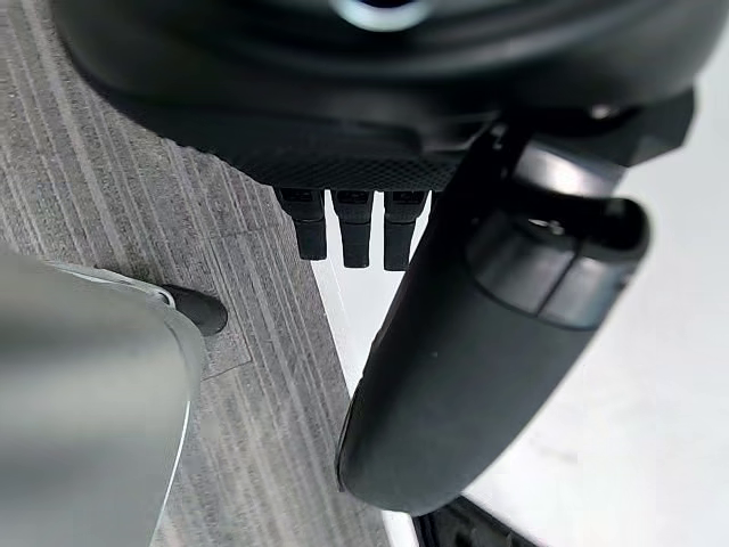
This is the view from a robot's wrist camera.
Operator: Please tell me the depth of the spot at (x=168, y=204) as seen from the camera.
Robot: roughly 21.4 inches
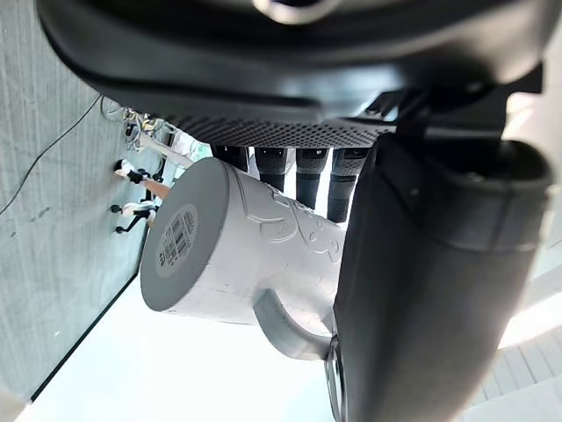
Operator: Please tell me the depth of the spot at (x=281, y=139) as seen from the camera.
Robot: roughly 3.4 inches
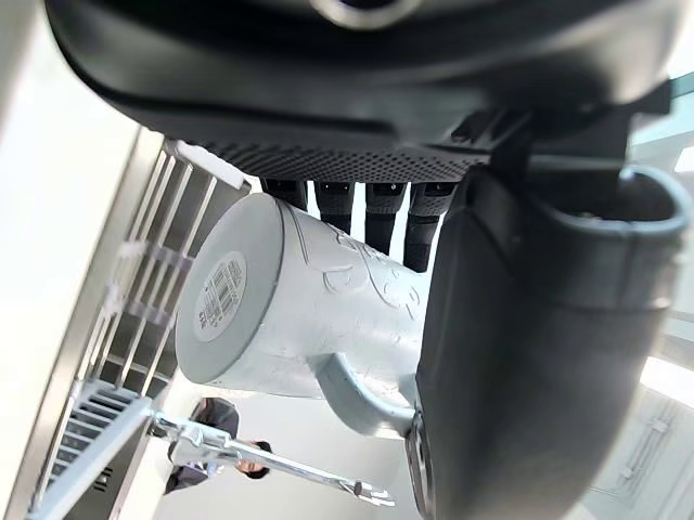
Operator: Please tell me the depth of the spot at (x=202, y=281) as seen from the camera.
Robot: roughly 4.6 inches
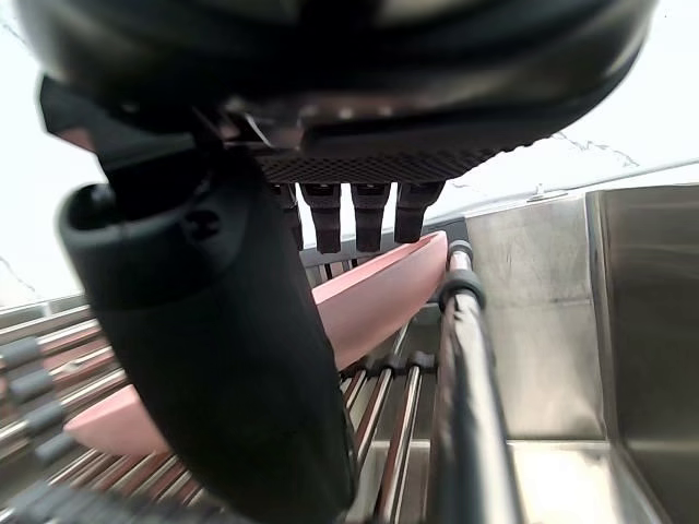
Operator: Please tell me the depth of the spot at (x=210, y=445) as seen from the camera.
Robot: roughly 2.4 inches
